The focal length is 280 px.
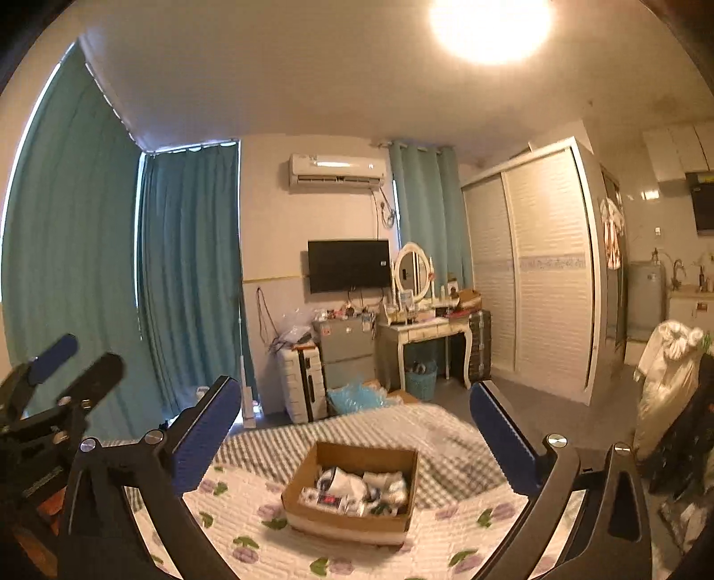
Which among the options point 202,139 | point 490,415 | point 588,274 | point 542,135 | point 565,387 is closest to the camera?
point 490,415

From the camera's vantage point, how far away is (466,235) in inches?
108.16

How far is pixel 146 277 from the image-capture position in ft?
5.891

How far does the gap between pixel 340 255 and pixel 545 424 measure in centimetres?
210.2

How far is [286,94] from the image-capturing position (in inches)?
62.95

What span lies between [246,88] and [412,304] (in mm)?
2274

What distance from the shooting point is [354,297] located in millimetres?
2404

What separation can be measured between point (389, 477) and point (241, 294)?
1.983 m

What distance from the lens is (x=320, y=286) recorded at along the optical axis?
226.3 cm

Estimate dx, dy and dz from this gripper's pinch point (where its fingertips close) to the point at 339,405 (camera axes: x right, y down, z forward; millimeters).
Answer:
(-107, 645, 1547)

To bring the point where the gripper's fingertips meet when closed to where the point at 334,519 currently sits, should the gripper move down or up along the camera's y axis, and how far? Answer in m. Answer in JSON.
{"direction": "down", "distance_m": 0.318}

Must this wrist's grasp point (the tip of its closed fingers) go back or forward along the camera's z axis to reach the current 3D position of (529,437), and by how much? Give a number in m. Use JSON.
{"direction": "back", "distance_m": 0.062}

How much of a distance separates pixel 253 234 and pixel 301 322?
85.3 cm

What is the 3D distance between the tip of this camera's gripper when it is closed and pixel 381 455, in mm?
476

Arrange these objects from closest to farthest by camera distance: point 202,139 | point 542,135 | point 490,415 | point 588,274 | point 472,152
point 490,415
point 588,274
point 202,139
point 542,135
point 472,152

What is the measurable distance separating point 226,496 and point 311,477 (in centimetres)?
19.9

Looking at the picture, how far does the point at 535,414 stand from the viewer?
1.617m

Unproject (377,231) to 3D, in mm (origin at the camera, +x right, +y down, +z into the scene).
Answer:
(203, -625, 2496)

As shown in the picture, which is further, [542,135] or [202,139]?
[542,135]

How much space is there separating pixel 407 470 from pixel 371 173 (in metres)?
2.337

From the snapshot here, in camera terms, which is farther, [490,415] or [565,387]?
[565,387]

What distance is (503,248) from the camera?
233.4cm

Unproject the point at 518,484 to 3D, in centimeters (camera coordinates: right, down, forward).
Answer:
(5.3, 6.0, 6.2)

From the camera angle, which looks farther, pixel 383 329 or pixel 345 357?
pixel 383 329

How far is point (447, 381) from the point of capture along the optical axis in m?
2.561

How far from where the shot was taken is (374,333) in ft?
7.769

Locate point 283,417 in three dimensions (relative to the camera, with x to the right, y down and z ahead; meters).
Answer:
(-0.602, 0.977, 2.082)
